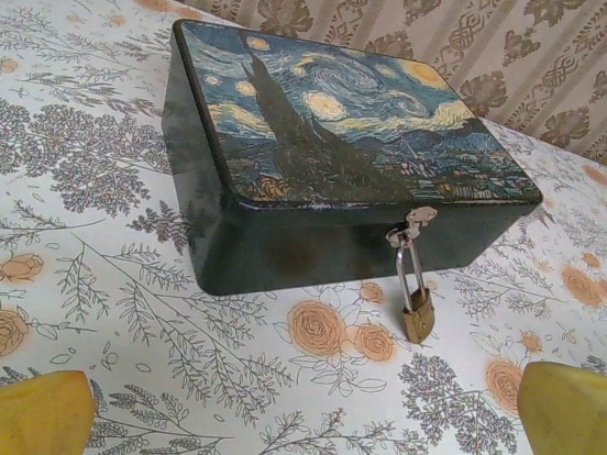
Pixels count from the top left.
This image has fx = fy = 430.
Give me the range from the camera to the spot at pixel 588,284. ~42 centimetres.
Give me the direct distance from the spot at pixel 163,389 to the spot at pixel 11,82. ~26 centimetres.
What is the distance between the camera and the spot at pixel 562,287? ~40 centimetres.
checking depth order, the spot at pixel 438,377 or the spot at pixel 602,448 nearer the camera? The spot at pixel 602,448.
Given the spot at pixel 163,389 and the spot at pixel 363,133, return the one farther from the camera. The spot at pixel 363,133.
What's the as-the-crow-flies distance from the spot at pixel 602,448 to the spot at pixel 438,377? ~23 centimetres.
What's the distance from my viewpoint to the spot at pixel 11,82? ~32 centimetres.
